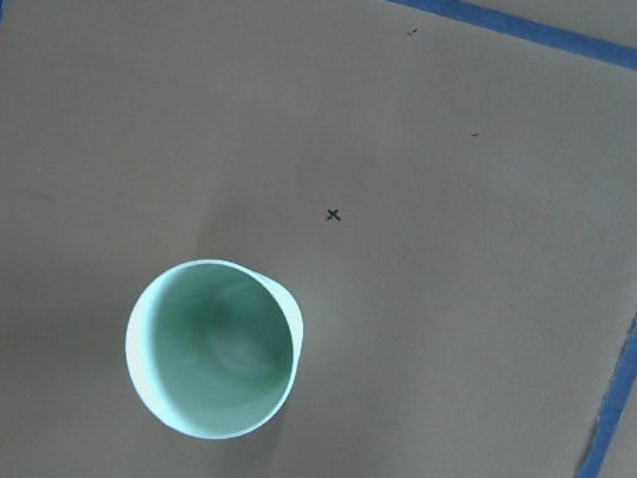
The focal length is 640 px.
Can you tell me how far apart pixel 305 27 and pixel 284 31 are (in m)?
0.01

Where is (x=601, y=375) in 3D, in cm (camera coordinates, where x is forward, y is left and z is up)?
(32.9, -14.1, -6.9)

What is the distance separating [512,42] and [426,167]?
77mm

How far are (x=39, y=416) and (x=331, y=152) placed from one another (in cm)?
22.8

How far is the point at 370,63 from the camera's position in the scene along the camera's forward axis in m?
0.35

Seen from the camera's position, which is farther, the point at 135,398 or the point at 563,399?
the point at 135,398

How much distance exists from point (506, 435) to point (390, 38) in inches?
8.52

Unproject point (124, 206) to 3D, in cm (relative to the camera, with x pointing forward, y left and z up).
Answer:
(36.4, 11.1, 1.9)

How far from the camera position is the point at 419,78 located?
344 millimetres

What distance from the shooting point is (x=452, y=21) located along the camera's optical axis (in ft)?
1.12

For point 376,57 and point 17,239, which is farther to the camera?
point 17,239

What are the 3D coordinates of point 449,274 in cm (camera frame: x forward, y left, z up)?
(34.0, -6.8, -1.9)

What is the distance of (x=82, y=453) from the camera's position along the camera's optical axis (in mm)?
364

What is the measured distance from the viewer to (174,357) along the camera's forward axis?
1.028 feet

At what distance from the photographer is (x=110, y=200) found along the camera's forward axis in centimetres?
36.5

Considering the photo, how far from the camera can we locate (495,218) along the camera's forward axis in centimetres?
33.7

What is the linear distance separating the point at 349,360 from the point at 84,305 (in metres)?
0.16

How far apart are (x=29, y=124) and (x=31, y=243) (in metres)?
0.07

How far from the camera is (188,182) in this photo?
14.15 inches

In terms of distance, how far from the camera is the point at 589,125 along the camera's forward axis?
1.091ft

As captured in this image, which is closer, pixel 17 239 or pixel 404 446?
pixel 404 446
